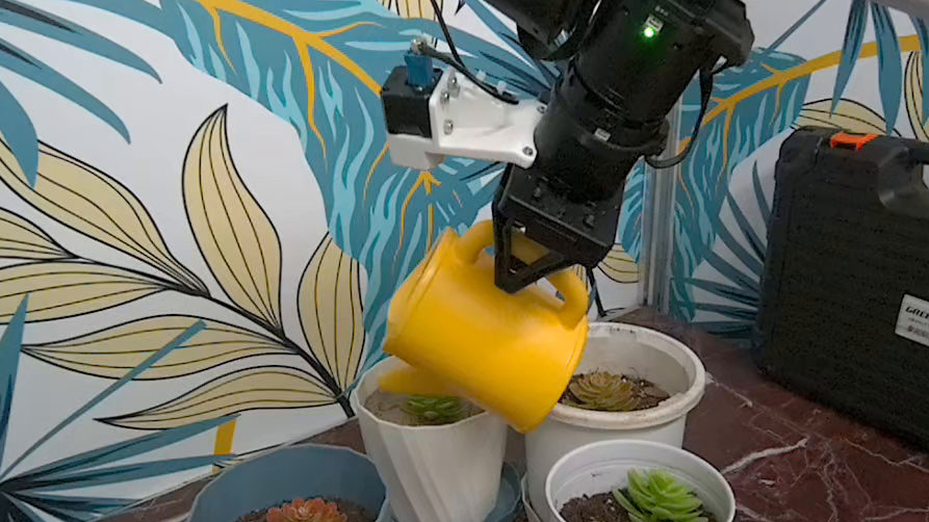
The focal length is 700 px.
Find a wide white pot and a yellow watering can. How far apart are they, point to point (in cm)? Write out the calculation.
Wide white pot: pixel (437, 461), depth ≈ 57.2 cm
Yellow watering can: pixel (499, 344), depth ≈ 46.3 cm
Gap across the image ≈ 10.5 cm
Depth gap = 57.2 − 46.3 = 10.9 cm
Distance = √(gap across the image² + depth gap²) = √(10.5² + 10.9²) = 15.1 cm
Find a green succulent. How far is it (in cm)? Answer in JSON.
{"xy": [660, 504], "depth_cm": 49.2}
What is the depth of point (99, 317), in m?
0.651
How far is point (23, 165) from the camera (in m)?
0.584
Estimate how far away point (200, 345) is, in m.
0.717
